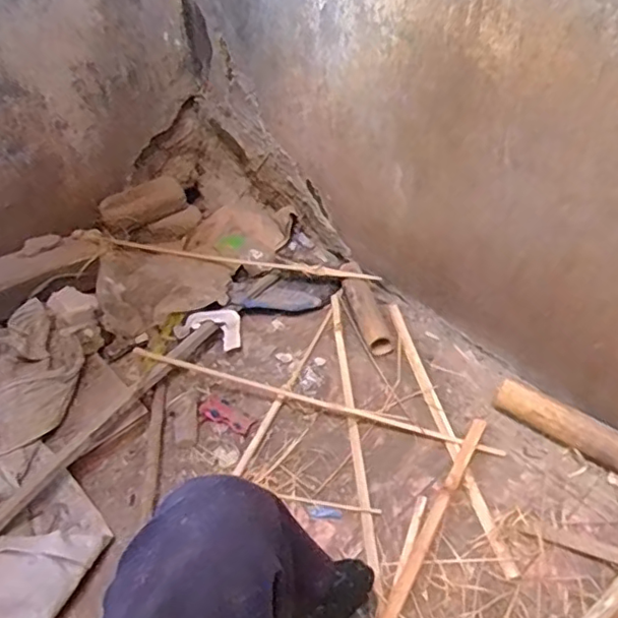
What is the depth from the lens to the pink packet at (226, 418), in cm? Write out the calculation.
Edges: (200, 403), (249, 431)
Actual size across the line of sight ≈ 11.2 cm
Apparent size = √((249 − 200)² + (431 − 403)²) = 56 px
Focal length ≈ 600 px
Distance from the camera = focal length × actual size ÷ apparent size = 600 × 11.2 ÷ 56 = 120.0 cm
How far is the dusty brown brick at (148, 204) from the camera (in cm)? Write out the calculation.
Edges: (100, 221), (184, 189)
Actual size across the line of sight ≈ 22.2 cm
Apparent size = √((184 − 100)² + (221 − 189)²) = 90 px
Distance from the camera = focal length × actual size ÷ apparent size = 600 × 22.2 ÷ 90 = 148.0 cm
